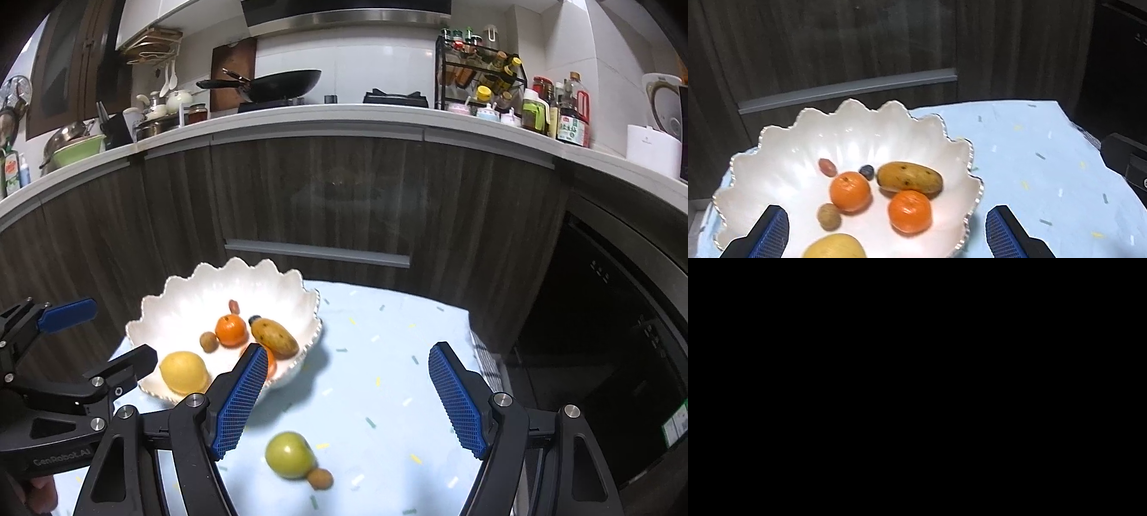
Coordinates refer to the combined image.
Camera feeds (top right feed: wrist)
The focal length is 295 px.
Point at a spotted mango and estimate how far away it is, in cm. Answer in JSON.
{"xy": [910, 177], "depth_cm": 30.9}
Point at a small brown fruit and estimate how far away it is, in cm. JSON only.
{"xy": [828, 217], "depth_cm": 30.0}
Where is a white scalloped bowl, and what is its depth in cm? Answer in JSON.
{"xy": [775, 158], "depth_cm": 36.5}
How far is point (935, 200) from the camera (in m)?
0.32
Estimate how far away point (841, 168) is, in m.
0.39
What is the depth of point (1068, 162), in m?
0.35
